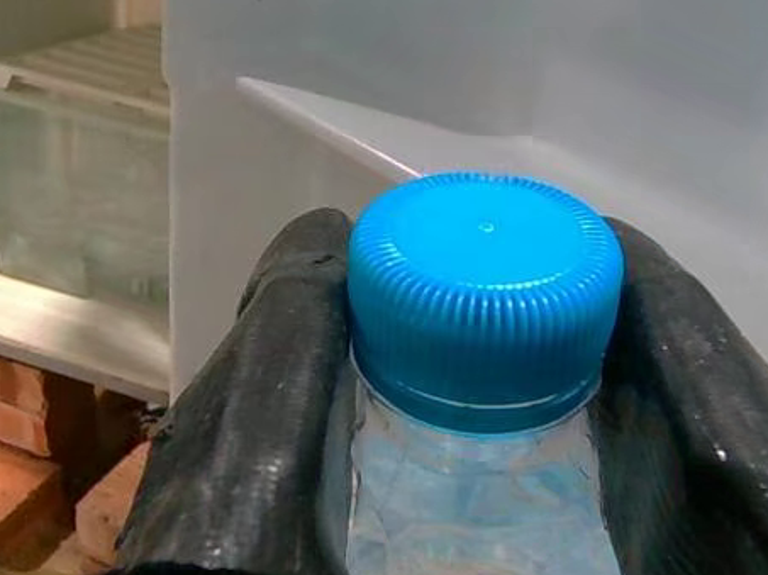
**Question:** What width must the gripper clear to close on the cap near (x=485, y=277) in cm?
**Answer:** about 2.8 centimetres

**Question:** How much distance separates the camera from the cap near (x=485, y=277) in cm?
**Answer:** about 6.7 centimetres

